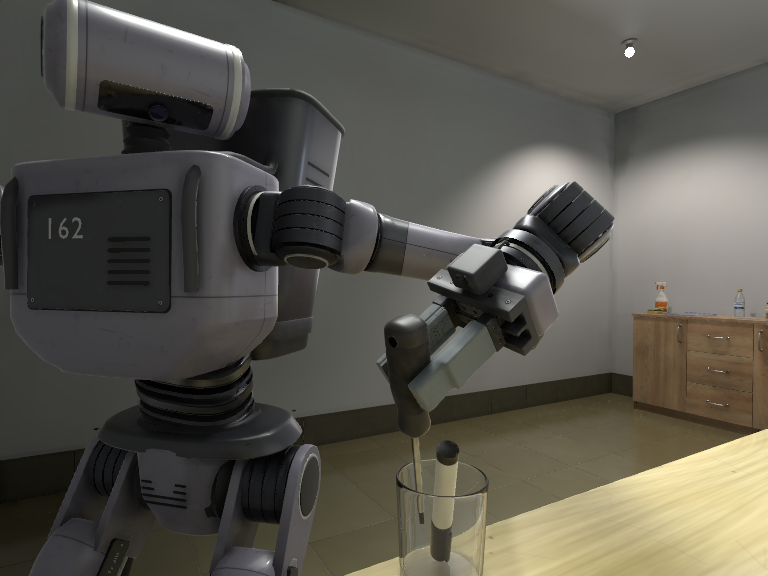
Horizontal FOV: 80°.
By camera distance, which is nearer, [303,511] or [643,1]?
[303,511]

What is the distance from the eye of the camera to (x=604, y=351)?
4452 mm

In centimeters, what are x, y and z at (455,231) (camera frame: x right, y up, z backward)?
(54.8, 43.3, -349.4)

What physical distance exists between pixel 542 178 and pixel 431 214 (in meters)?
1.264

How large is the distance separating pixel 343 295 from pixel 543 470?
5.208ft

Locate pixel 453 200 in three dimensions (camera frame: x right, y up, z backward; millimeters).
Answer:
(530, 668, -3481)

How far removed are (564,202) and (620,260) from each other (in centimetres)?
457.5

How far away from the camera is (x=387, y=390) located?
3.198 meters

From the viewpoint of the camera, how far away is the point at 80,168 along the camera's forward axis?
0.582 meters

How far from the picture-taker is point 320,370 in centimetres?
294.0

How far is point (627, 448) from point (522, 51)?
9.319ft

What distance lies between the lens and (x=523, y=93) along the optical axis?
3853 millimetres

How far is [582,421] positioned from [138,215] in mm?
3660

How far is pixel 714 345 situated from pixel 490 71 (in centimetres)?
269.1

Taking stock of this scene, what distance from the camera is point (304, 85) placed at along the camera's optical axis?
2.867 meters

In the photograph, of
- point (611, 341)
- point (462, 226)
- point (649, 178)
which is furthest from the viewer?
point (611, 341)

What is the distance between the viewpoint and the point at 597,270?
4.384 meters

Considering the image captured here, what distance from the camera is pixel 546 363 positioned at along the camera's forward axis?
402.9 cm

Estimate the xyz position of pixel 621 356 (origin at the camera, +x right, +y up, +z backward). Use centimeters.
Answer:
(230.1, -66.4, -441.9)

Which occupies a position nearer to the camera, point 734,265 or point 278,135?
point 278,135

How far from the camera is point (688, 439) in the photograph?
10.258ft

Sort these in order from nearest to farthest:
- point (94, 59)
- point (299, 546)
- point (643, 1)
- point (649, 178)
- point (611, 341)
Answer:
point (94, 59), point (299, 546), point (643, 1), point (649, 178), point (611, 341)

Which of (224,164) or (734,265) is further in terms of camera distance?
(734,265)
